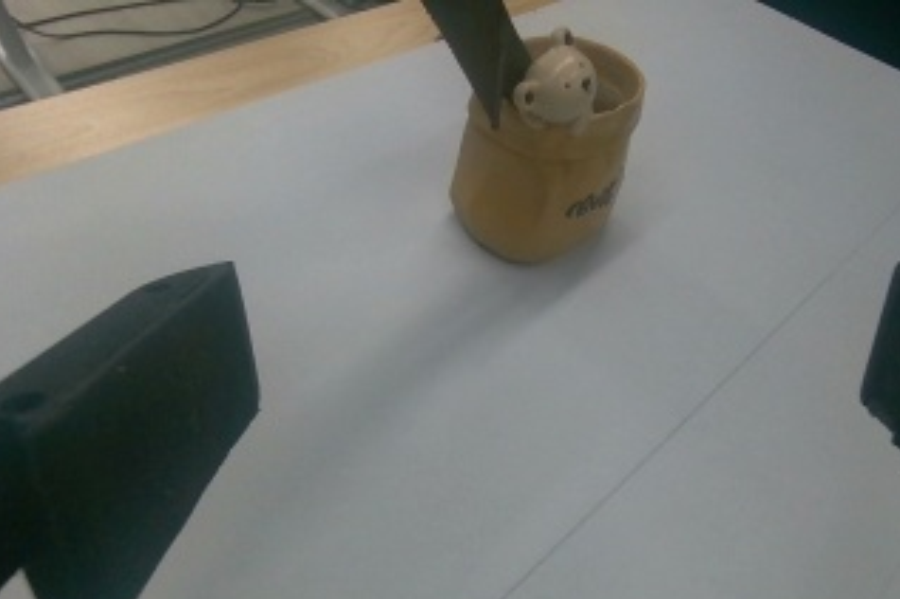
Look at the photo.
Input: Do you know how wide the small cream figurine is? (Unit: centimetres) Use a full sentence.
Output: In reality, the small cream figurine is 2.7 centimetres wide.
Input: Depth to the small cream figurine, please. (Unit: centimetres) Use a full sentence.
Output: The small cream figurine sits 22.5 centimetres from the camera.
